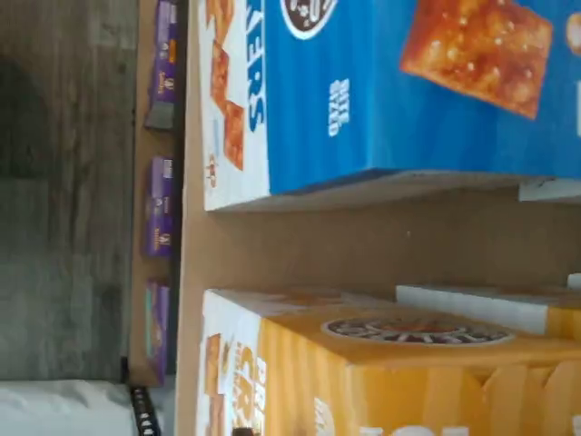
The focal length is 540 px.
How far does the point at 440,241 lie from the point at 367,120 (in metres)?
0.27

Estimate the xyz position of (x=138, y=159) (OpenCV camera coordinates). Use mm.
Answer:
(-275, -118, 945)

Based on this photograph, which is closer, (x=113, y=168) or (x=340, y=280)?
(x=340, y=280)

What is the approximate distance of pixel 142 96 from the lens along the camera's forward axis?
94.5 cm

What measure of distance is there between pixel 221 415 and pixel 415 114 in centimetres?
17.2

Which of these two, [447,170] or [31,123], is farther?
[31,123]

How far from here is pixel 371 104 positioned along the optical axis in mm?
120

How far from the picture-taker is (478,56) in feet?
0.40

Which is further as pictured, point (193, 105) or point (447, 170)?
point (193, 105)

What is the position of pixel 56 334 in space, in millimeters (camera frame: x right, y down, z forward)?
(-418, 185, 954)

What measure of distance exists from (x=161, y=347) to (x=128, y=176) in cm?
37.2

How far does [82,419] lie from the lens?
35.02 inches

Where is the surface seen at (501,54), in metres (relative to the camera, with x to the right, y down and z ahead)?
(0.046, -0.039, 0.123)

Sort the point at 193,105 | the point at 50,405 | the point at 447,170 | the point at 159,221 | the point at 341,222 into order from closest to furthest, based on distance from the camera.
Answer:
the point at 447,170 < the point at 193,105 < the point at 341,222 < the point at 159,221 < the point at 50,405

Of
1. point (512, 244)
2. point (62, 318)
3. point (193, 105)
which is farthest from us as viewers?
point (62, 318)

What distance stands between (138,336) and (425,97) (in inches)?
35.30

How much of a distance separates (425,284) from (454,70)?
25.6 centimetres

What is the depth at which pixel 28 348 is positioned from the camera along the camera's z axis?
3.080 feet

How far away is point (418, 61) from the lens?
0.12 metres

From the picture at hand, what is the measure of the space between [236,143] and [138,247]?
753 mm

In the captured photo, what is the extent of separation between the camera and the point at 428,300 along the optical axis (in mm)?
322

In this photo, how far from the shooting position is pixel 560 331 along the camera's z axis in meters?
0.23

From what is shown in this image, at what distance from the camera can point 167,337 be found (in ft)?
1.20
